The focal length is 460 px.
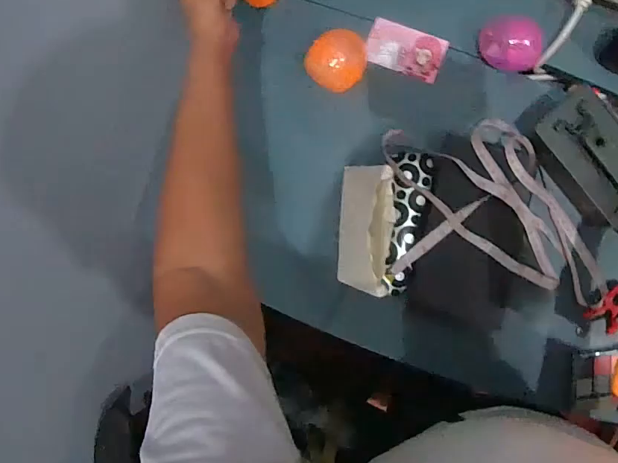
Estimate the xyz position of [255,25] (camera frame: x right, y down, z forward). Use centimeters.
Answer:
(-7.8, -25.2, 53.8)

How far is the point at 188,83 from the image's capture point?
38.4 cm

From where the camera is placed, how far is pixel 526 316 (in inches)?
18.40

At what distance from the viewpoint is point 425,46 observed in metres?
0.48

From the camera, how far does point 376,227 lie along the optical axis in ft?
1.43

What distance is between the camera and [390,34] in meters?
0.49

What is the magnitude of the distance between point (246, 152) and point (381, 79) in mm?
182

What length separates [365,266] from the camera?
444 mm

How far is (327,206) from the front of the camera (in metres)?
0.52

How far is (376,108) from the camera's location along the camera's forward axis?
505 mm

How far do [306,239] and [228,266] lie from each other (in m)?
0.18

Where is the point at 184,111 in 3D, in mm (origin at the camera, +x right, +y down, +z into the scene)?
(-112, -98, 383)

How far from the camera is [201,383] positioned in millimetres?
254

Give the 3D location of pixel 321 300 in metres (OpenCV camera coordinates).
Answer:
(0.013, 0.081, 0.535)
